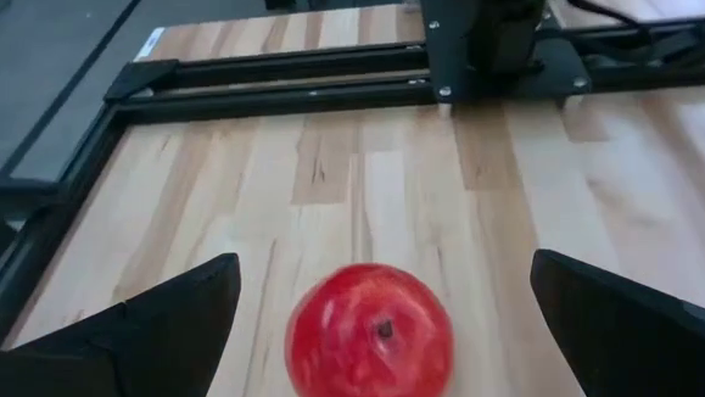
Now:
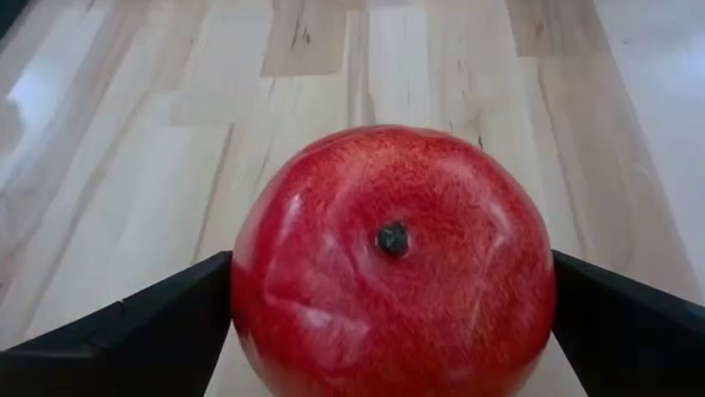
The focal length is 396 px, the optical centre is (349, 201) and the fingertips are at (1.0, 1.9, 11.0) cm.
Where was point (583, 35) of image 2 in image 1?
[507, 175]
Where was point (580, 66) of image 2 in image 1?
[504, 197]
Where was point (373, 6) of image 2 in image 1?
[367, 151]
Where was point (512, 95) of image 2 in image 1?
[460, 220]
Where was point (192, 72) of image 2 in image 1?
[243, 200]
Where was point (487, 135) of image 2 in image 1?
[444, 249]
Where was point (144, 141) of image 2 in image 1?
[214, 252]
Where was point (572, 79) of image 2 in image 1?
[499, 207]
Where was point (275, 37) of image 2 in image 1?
[300, 173]
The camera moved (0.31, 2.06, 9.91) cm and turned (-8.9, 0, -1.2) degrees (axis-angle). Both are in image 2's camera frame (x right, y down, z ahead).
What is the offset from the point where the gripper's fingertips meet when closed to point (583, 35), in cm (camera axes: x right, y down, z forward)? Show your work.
In image 1: (507, 175)
Lens distortion: small
With the camera's turn undone = (507, 175) rotated by (8.9, 0, 1.2) degrees = (512, 116)
Disparity in y = 116 − 35 = 81 px
Pixels from centre = 116 − 201 = -85 px
Depth = (focal length × move down − pixels from centre × move ahead) ÷ disparity = (396 × 2.06 − (-85) × 9.91) ÷ 81 = (815.76 − (-842.35)) ÷ 81 = 1658.11 ÷ 81 = 20.5 cm
Right of the camera ≈ 12.3 cm
Down from the camera ≈ -8.7 cm
From the fingertips = (right, down, depth) − fingertips = (12.3, -8.7, 20.5) − (1.0, 1.9, 11.0) = (11.3, -10.6, 9.5) cm
Between the fingers? no
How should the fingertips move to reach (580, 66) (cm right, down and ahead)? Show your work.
In image 1: (504, 197)
Lens distortion: small
With the camera's turn undone = (504, 197) rotated by (8.9, 0, 1.2) degrees = (507, 138)
Disparity in x = 507 − 580 = -73 px
Pixels from centre = 507 − 349 = 158 px
Depth = (focal length × move right − pixels from centre × move ahead) ÷ disparity = (396 × 0.31 − 158 × 9.91) ÷ (-73) = (122.76 − 1565.78) ÷ (-73) = -1443.02 ÷ (-73) = 19.8 cm
Right of the camera ≈ 11.7 cm
Down from the camera ≈ -6.9 cm
From the fingertips = (right, down, depth) − fingertips = (11.7, -6.9, 19.8) − (1.0, 1.9, 11.0) = (10.7, -8.8, 8.8) cm
Between the fingers? no
